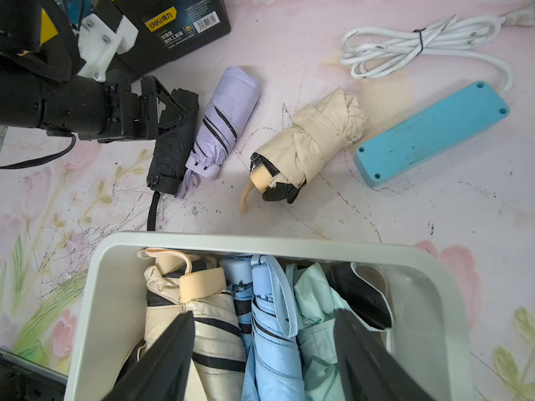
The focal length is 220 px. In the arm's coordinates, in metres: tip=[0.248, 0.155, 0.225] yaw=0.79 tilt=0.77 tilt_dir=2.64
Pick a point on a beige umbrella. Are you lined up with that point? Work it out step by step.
Beige umbrella: at (315, 139)
Spot straight below the gripper: (291, 295)
Error right in the image ≈ 0.025 m
Error up in the image ≈ 0.157 m
Image right, in the arm's axes = (cos(yaw), sin(yaw)) = (cos(0.79), sin(0.79)) = (0.704, 0.710)
Image up, in the arm's axes = (-sin(yaw), cos(yaw)) = (-0.710, 0.704)
Move = error right × image right + error up × image up = 0.025 × (0.704, 0.710) + 0.157 × (-0.710, 0.704) = (-0.094, 0.128) m
New position = tip + move = (0.248, 0.155) + (-0.094, 0.128) = (0.154, 0.283) m
Length of the move = √((-0.094)² + 0.128²) = 0.159 m
Lined up (within 0.02 m)? 0.159 ≥ 0.02, so no
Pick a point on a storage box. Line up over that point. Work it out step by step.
Storage box: at (256, 243)
Spot straight below the gripper: (291, 295)
Error right in the image ≈ -0.022 m
Error up in the image ≈ 0.036 m
Image right, in the arm's axes = (cos(yaw), sin(yaw)) = (cos(0.79), sin(0.79)) = (0.704, 0.710)
Image up, in the arm's axes = (-sin(yaw), cos(yaw)) = (-0.710, 0.704)
Move = error right × image right + error up × image up = -0.022 × (0.704, 0.710) + 0.036 × (-0.710, 0.704) = (-0.041, 0.010) m
New position = tip + move = (0.248, 0.155) + (-0.041, 0.010) = (0.207, 0.165) m
Length of the move = √((-0.041)² + 0.010²) = 0.042 m
Already lined up (within 0.02 m)? 0.042 ≥ 0.02, so no
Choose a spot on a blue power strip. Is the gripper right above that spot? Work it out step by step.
Blue power strip: at (430, 131)
Spot straight below the gripper: (291, 295)
Error right in the image ≈ 0.156 m
Error up in the image ≈ 0.163 m
Image right, in the arm's axes = (cos(yaw), sin(yaw)) = (cos(0.79), sin(0.79)) = (0.704, 0.710)
Image up, in the arm's axes = (-sin(yaw), cos(yaw)) = (-0.710, 0.704)
Move = error right × image right + error up × image up = 0.156 × (0.704, 0.710) + 0.163 × (-0.710, 0.704) = (-0.006, 0.226) m
New position = tip + move = (0.248, 0.155) + (-0.006, 0.226) = (0.242, 0.381) m
Length of the move = √((-0.006)² + 0.226²) = 0.226 m
Lined up (within 0.02 m)? 0.226 ≥ 0.02, so no
